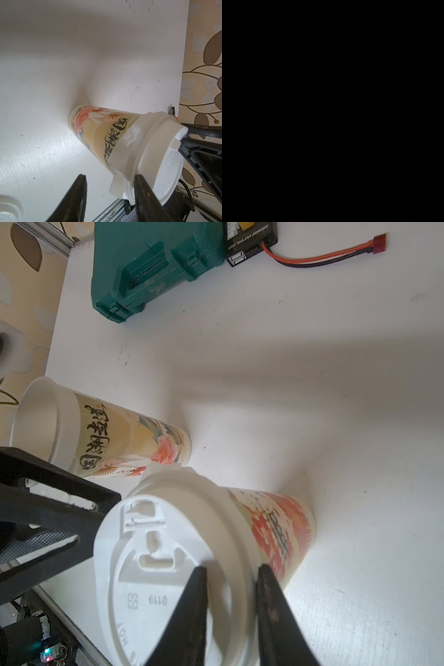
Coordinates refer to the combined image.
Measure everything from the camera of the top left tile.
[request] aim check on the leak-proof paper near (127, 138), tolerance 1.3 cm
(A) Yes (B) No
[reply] B
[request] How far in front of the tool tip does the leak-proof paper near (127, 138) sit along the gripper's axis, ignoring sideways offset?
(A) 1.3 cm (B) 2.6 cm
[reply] B
